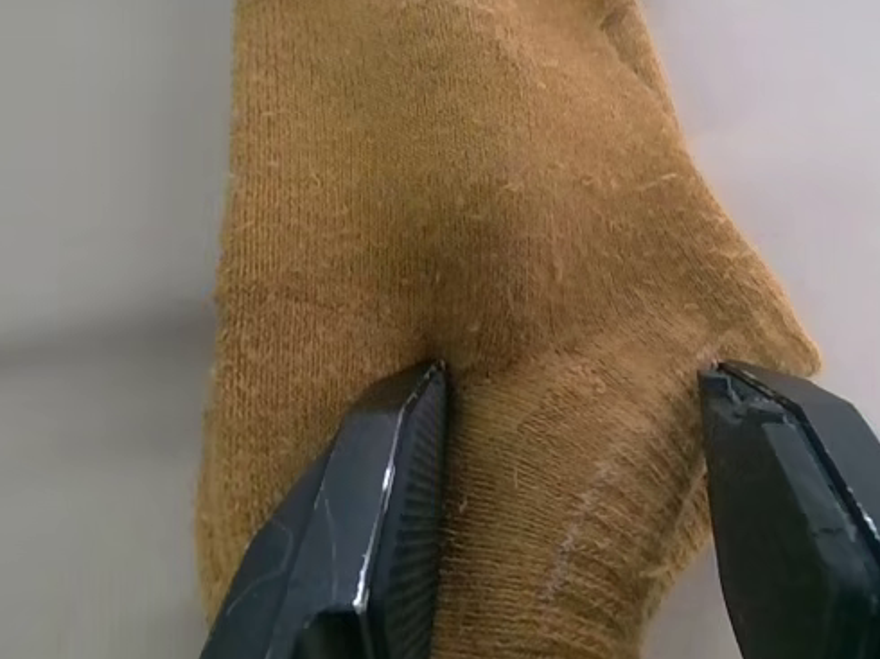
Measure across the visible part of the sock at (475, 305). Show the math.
Actual span ~ 8.6 cm
Opposite edges: (217, 287), (799, 329)
Span in pixels = sqrt((799 - 217)**2 + (329 - 287)**2) = 584 px
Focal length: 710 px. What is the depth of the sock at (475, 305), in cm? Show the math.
Depth = focal length * actual span / span in pixels = 710 * 8.6 / 584 = 10.5 cm
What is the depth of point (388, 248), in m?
0.097
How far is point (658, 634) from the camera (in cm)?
9.1
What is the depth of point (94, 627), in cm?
8.2
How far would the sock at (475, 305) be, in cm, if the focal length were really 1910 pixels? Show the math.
Depth = focal length * actual span / span in pixels = 1910 * 8.6 / 584 = 28.1 cm
